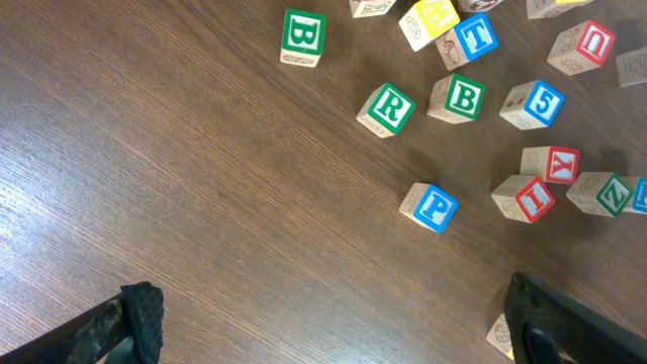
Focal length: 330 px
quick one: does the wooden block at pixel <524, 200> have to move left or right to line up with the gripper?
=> left
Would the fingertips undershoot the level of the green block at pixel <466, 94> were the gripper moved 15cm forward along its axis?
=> yep
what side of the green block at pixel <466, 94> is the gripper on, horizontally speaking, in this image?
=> left
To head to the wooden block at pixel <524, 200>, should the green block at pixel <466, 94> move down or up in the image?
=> down
